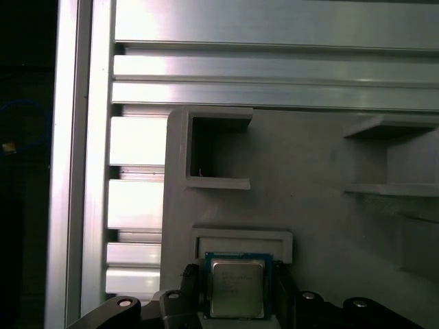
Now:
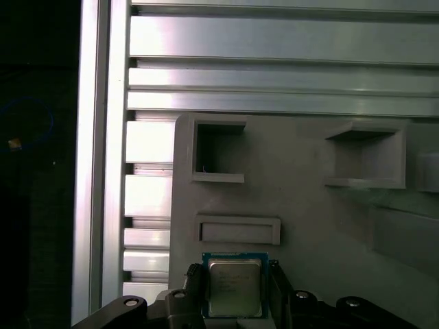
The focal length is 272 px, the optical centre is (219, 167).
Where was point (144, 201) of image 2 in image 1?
[131, 211]
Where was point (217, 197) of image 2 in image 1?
[216, 205]
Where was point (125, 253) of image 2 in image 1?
[108, 271]
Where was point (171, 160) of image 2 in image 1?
[163, 162]
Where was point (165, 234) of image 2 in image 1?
[155, 249]
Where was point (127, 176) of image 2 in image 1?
[111, 181]
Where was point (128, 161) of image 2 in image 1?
[113, 163]
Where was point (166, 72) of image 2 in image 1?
[157, 61]
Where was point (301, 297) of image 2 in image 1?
on the gripper
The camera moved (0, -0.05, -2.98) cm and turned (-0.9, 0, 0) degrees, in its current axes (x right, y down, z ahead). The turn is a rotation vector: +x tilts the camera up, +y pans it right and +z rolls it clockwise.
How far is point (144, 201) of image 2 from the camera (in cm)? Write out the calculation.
Same point in image 1: (131, 211)
Lens distortion: small
With the camera's turn undone = (131, 211) rotated by (0.9, 0, 0) degrees = (131, 207)
Parallax in x = 131 − 144 = -13 px
Pixels from centre = 131 − 219 = -88 px
Depth = (focal length × move right − pixels from centre × move ahead) ÷ parallax = (272 × 0 − (-88) × (-2.98)) ÷ (-13) = (0 − 262.24) ÷ (-13) = -262.24 ÷ (-13) = 20.2 cm
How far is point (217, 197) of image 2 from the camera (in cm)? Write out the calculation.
Same point in image 1: (216, 205)
Lens distortion: small
With the camera's turn undone = (216, 205) rotated by (0.9, 0, 0) degrees = (216, 201)
Parallax in y = 201 − 197 = 4 px, too small to triangulate
Depth ≈ 19.4 cm
